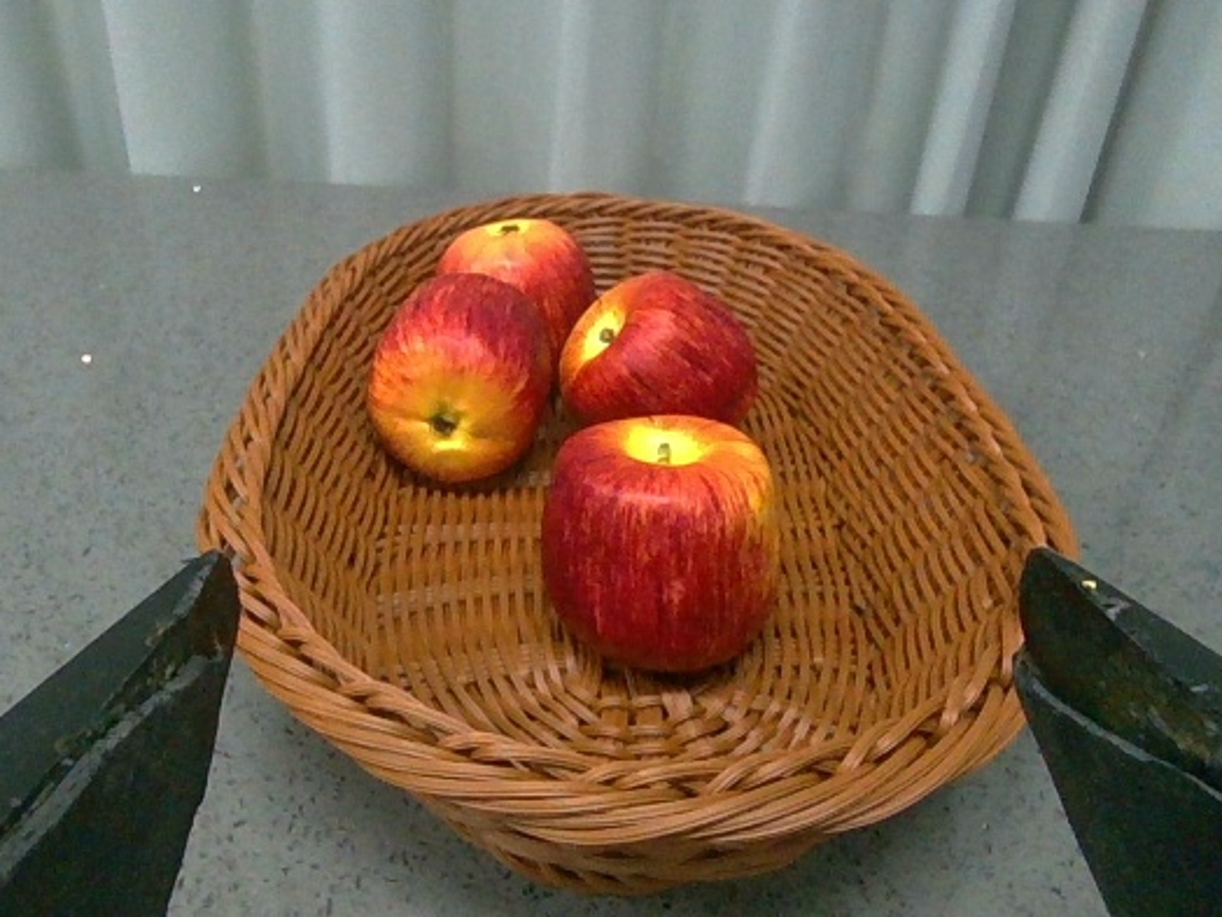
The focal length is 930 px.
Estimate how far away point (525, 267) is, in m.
0.366
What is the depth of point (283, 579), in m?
0.226
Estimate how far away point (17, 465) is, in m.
0.364
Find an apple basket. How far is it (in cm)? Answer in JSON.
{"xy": [397, 624], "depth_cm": 27.7}
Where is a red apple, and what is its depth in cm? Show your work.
Pixel: (656, 346)
Endpoints: (565, 346), (752, 346)
Size in pixels = 752 - 565 = 187 px
Real size ≈ 6.6 cm
Distance from the camera = focal length × real size / size in pixels = 930 × 6.6 / 187 = 32.8 cm
